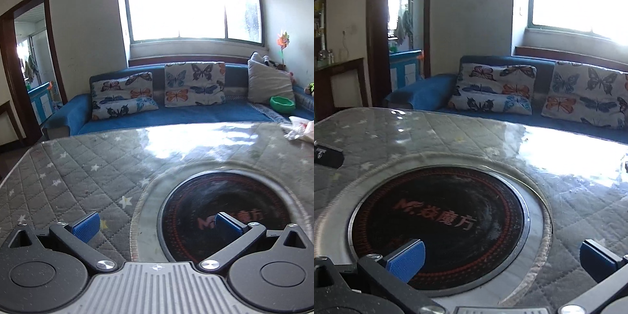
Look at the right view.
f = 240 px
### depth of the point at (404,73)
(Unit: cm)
around 330.1 centimeters

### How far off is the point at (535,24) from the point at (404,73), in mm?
around 1953 millimeters

